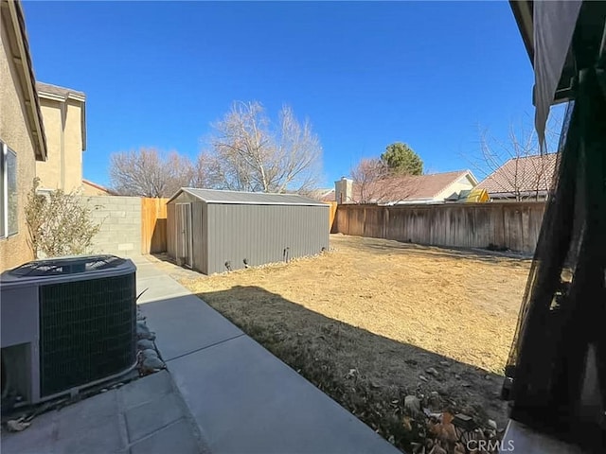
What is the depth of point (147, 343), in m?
3.19
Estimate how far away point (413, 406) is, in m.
2.24
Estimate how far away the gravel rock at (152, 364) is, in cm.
280.5
